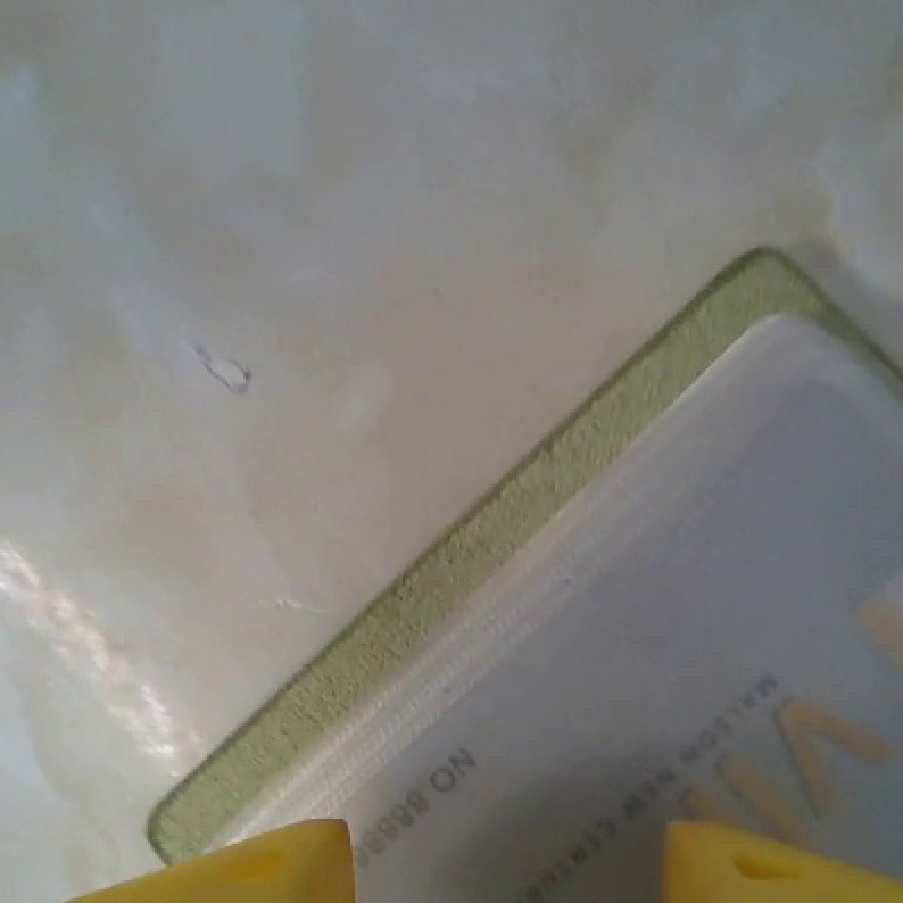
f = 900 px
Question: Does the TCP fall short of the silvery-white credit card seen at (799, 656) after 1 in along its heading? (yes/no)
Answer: no

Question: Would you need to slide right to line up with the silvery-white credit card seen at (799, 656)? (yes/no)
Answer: yes

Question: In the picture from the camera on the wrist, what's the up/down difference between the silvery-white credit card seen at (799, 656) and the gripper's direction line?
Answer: 0.6 in up

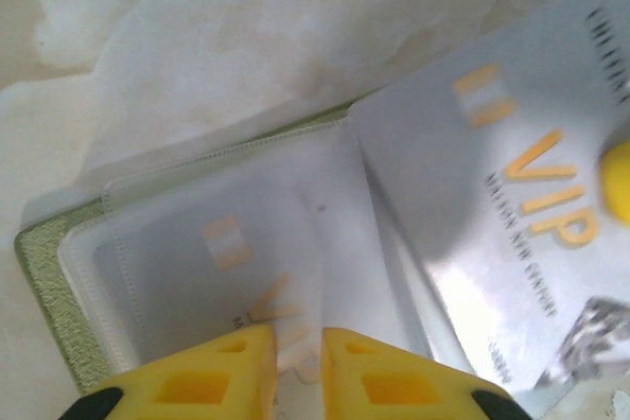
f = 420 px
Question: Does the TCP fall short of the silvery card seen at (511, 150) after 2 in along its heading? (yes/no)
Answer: no

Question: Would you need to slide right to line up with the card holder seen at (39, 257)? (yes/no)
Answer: no

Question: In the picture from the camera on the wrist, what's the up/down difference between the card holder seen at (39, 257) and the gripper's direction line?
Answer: 0.8 in up

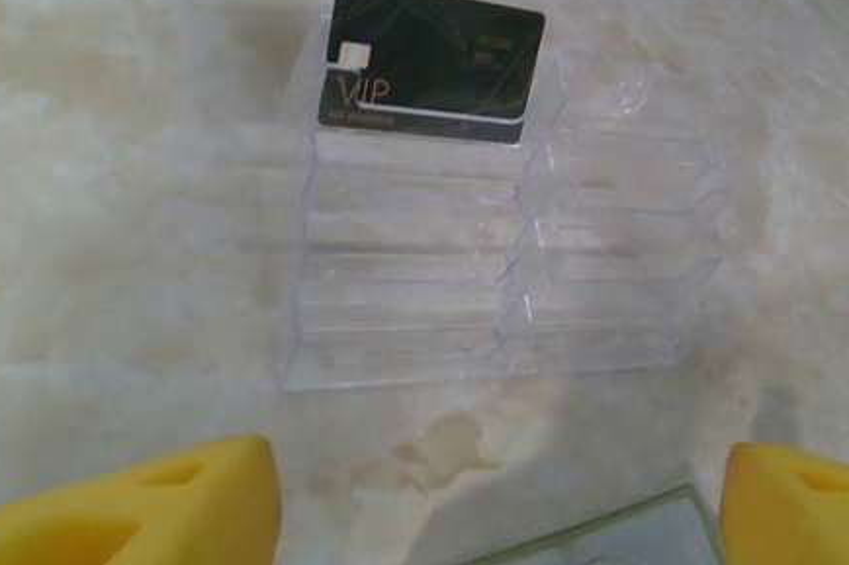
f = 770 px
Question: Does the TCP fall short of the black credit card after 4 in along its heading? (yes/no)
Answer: yes

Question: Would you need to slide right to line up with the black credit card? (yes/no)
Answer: no

